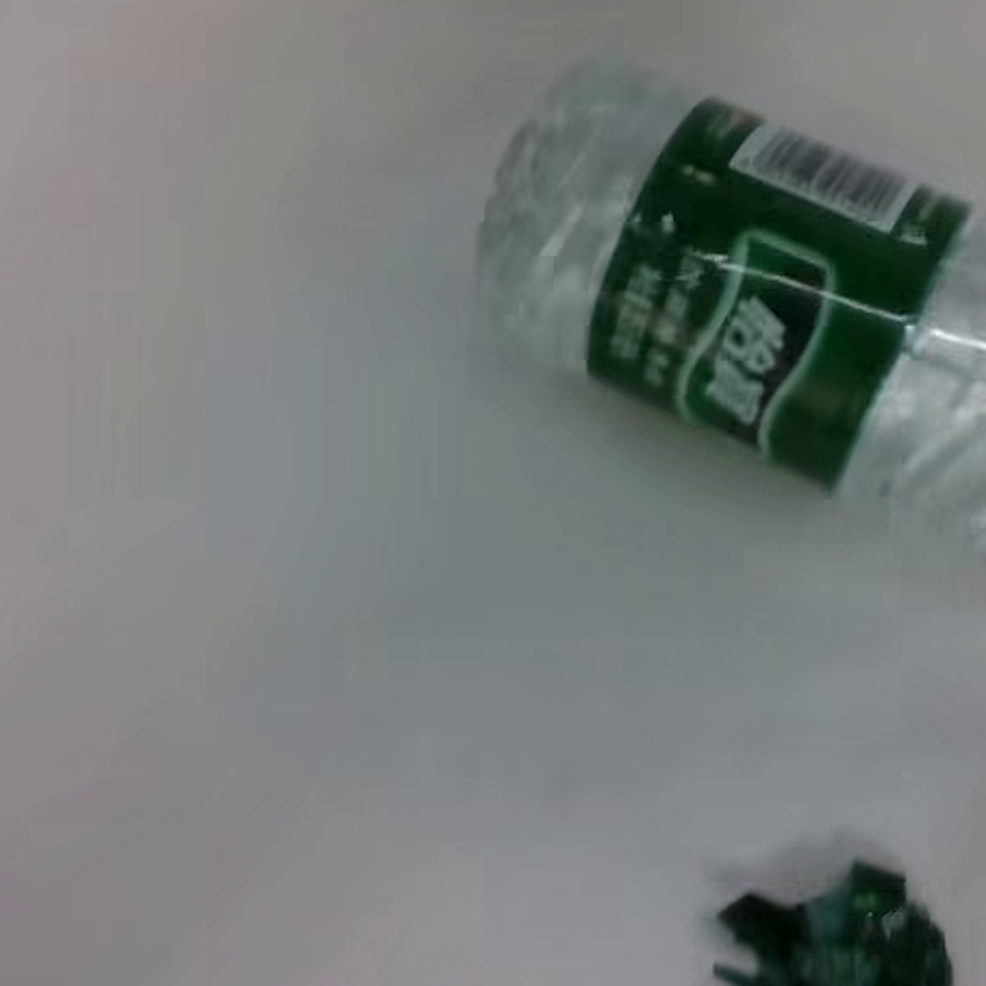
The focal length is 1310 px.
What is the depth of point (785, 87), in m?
0.310
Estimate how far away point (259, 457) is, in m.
0.284
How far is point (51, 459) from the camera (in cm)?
28.6
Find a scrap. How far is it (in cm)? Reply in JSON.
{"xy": [841, 941], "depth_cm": 24.3}
